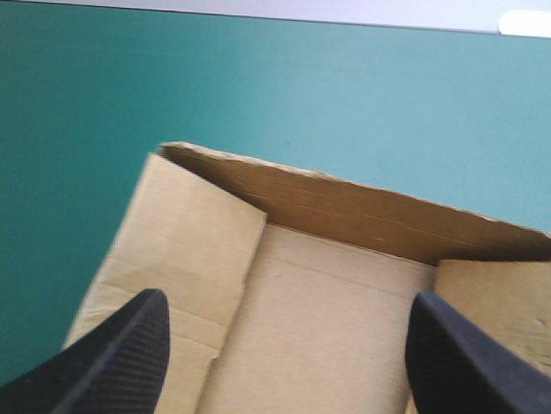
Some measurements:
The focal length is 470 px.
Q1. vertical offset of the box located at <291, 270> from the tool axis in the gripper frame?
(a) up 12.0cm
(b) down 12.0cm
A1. (b) down 12.0cm

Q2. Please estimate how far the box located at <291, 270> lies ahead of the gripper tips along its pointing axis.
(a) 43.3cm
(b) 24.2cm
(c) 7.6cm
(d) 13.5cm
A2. (b) 24.2cm

